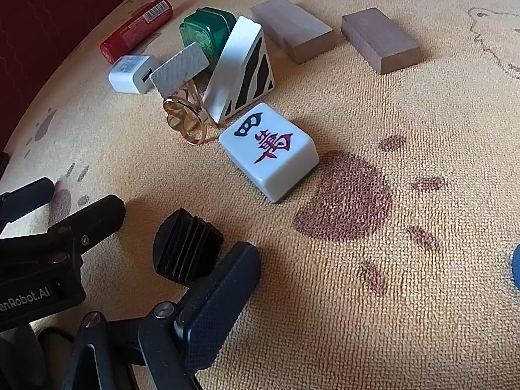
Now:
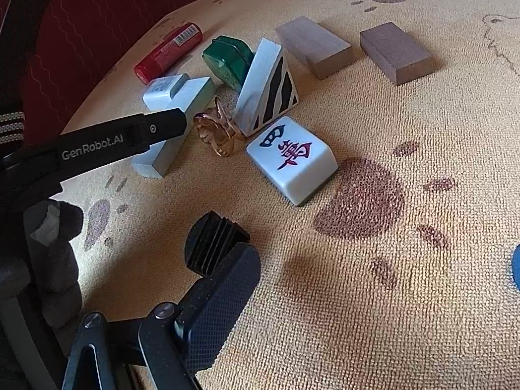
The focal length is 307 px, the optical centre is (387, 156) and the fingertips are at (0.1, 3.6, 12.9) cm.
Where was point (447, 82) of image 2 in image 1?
[433, 74]
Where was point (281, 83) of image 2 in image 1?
[258, 66]
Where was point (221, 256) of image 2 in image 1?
[195, 260]
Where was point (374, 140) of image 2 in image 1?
[357, 132]
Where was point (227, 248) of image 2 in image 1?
[200, 250]
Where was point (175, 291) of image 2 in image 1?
[145, 295]
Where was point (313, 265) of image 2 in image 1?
[295, 269]
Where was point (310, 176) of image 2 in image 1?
[290, 171]
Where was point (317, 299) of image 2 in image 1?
[301, 307]
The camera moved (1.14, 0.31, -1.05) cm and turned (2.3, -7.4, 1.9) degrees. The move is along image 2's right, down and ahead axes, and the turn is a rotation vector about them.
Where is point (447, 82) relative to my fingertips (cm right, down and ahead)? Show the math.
In image 1: (433, 74)
Lens distortion: small
With the camera's turn undone = (433, 74) rotated by (-2.3, 7.4, -1.9) degrees = (471, 83)
Shift in x = 471 − 447 = 24 px
Pixels from centre = 471 − 387 = 84 px
Depth = (focal length × move right − pixels from centre × move ahead) ÷ shift = (307 × 1.14 − 84 × (-1.05)) ÷ 24 = (349.98 − (-88.2)) ÷ 24 = 438.18 ÷ 24 = 18.3 cm
Right of the camera ≈ 3.7 cm
Down from the camera ≈ -4.5 cm
Offset = (right, down, depth) − fingertips = (3.7, -4.5, 18.3) − (0.1, 3.6, 12.9) = (3.6, -8.1, 5.4) cm
Between the fingers? no
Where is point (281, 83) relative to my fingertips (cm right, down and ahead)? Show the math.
In image 1: (258, 66)
Lens distortion: too large to triangulate
Depth by eye ≈ 17.4 cm
Right of the camera ≈ -6.4 cm
Down from the camera ≈ -4.4 cm
Offset = (right, down, depth) − fingertips = (-6.4, -4.4, 17.4) − (0.1, 3.6, 12.9) = (-6.5, -8.0, 4.5) cm
Between the fingers? no
